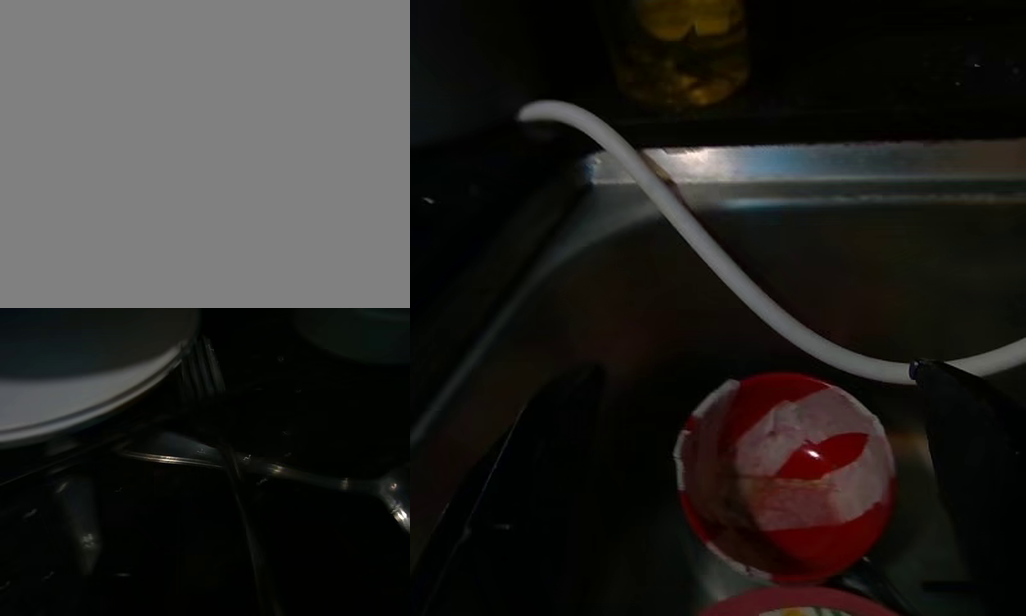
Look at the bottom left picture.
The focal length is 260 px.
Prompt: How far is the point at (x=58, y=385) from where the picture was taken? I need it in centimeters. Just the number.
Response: 12

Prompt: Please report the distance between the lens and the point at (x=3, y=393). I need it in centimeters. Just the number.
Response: 12

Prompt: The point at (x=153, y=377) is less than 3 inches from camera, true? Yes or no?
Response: no

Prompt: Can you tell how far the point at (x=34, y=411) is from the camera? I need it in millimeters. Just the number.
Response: 115

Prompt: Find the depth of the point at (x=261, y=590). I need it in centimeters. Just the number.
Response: 7

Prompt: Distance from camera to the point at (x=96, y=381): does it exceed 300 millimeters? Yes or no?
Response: no

